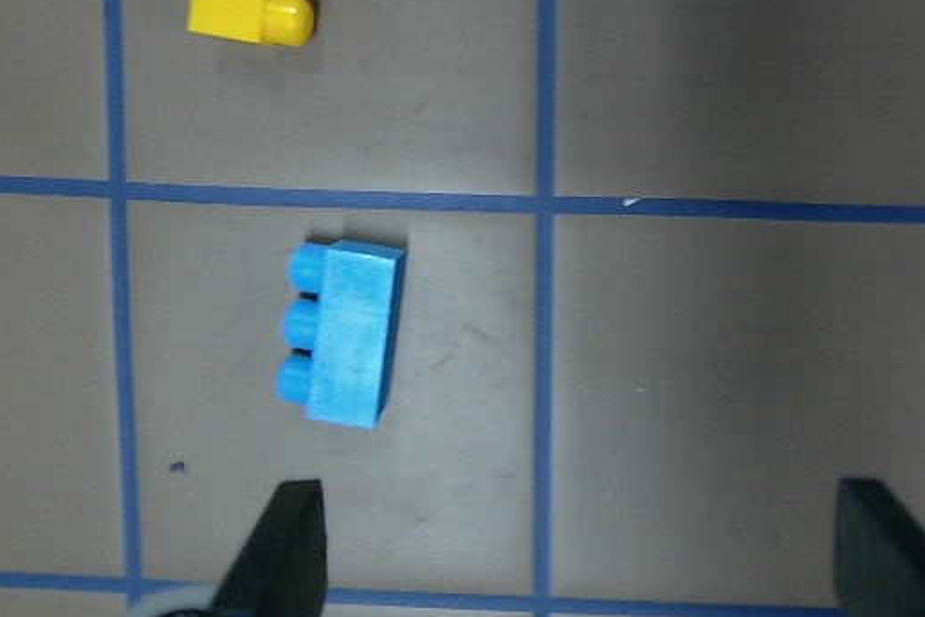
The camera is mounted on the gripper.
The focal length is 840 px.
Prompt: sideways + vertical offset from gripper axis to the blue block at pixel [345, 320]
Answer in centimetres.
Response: left 10.8; down 4.3

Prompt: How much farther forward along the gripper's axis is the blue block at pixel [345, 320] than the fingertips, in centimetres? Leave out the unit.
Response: 28.2

